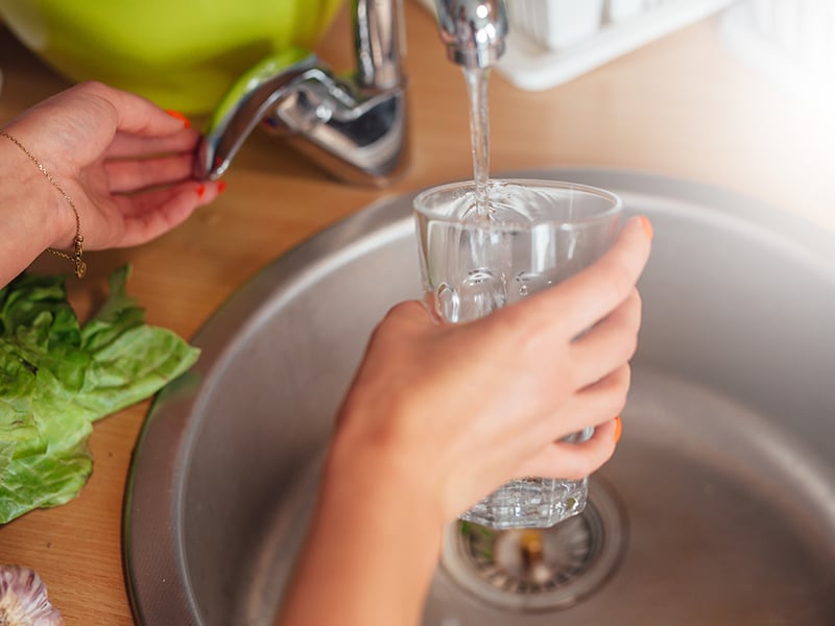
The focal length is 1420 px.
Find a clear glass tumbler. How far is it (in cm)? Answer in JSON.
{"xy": [505, 277], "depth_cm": 60.8}
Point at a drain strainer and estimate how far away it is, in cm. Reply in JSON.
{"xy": [540, 556], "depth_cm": 77.5}
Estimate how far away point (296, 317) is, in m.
0.757
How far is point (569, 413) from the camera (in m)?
0.545
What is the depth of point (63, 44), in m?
0.771
